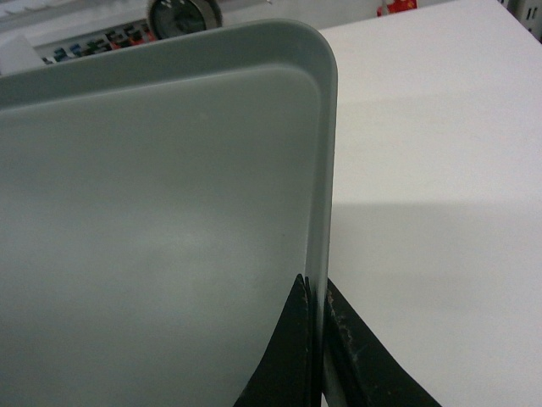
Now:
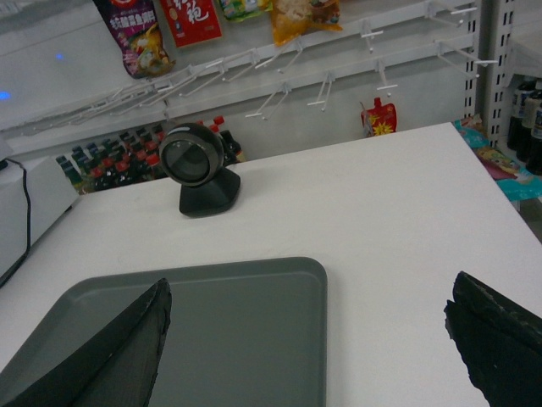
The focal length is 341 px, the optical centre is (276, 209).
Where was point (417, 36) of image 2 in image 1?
out of view
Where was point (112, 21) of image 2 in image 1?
out of view
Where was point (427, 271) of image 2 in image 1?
[461, 137]
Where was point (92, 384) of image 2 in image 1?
on the gripper
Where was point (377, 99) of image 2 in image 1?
out of view
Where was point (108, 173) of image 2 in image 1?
hidden
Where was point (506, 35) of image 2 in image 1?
out of view
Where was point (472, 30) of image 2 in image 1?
out of view
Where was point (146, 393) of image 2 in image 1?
on the gripper
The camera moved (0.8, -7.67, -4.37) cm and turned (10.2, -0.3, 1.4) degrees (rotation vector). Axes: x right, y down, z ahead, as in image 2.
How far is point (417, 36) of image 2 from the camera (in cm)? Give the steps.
Same point in image 1: out of view, so can't triangulate
Depth: about 86.2 cm
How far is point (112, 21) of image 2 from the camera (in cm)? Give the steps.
Same point in image 1: out of view, so can't triangulate
Depth: about 90.8 cm
